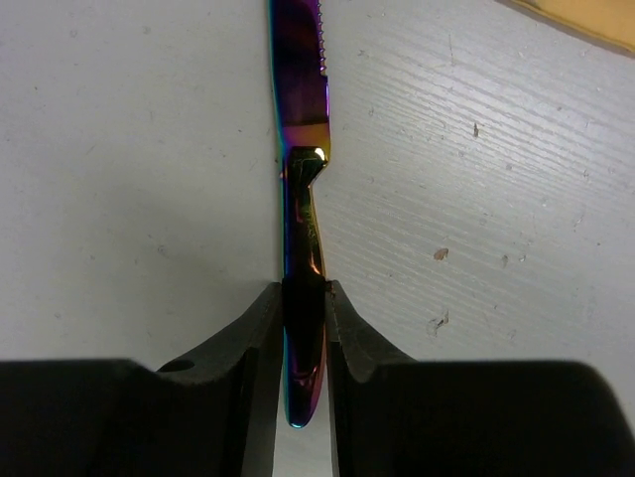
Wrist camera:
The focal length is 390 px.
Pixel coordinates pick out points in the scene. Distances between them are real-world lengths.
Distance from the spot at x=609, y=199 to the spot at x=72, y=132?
Best guess: 0.201 m.
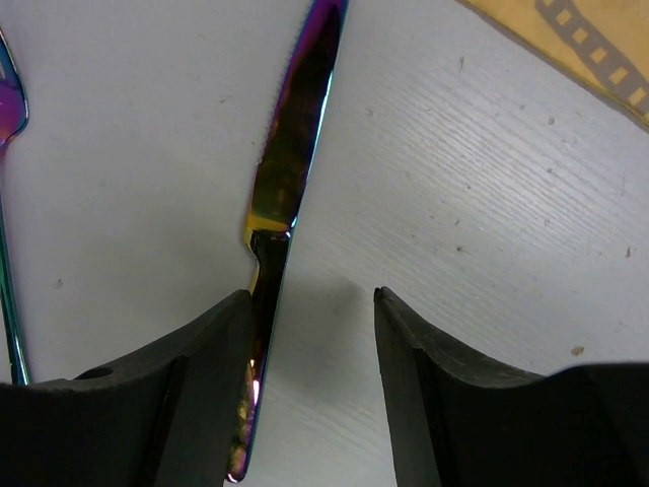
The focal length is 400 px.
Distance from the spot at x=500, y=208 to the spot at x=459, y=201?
Best guess: 0.017 m.
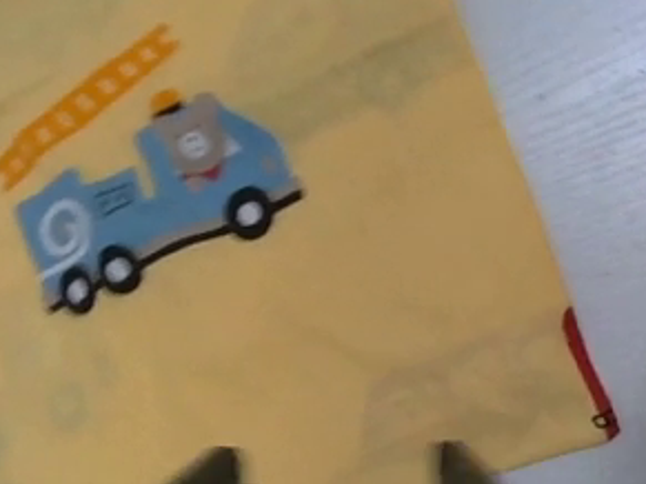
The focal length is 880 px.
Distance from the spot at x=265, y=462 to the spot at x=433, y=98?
Best guess: 0.128 m.
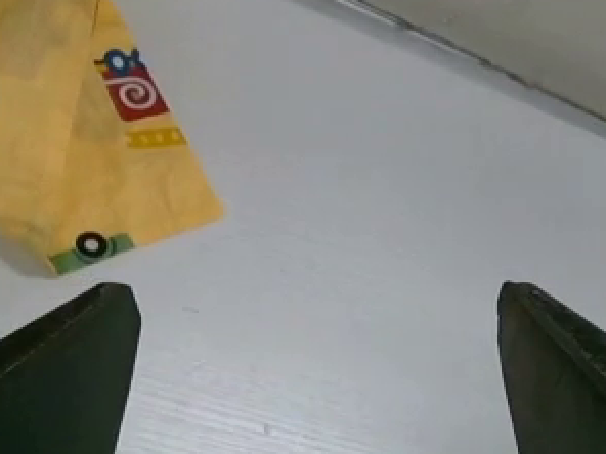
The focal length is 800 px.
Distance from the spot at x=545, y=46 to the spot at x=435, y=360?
Best guess: 0.319 m.
